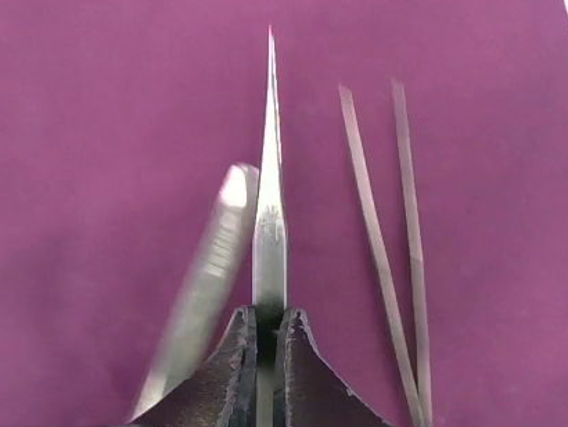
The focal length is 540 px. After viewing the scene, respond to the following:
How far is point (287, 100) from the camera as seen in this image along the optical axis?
159mm

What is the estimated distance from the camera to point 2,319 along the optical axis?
0.15 meters

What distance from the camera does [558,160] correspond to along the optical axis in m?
0.18

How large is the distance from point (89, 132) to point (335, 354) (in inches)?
3.81

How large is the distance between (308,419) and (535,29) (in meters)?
0.15

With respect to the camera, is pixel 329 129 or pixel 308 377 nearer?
pixel 308 377

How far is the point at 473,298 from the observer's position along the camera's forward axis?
6.91 inches

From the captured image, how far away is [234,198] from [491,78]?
0.09 metres

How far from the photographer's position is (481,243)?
175mm

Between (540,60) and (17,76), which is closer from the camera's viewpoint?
(17,76)

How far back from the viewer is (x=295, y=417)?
0.253ft

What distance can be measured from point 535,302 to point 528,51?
0.276ft

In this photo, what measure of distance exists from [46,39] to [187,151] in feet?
0.15

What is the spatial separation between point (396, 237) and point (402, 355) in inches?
1.49

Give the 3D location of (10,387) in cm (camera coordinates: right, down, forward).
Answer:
(-7.5, 4.8, 14.8)

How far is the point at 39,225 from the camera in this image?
14.7 centimetres

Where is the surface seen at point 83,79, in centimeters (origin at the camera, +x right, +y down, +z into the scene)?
(-5.3, -3.6, 14.7)

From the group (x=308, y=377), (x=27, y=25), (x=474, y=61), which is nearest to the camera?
(x=308, y=377)

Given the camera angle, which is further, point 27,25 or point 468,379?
point 468,379

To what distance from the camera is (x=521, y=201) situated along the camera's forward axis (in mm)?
177

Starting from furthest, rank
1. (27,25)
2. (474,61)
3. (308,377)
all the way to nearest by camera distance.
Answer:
(474,61) → (27,25) → (308,377)

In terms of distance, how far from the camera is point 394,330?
0.554ft

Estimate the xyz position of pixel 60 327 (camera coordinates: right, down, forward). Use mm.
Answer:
(-62, 32, 150)
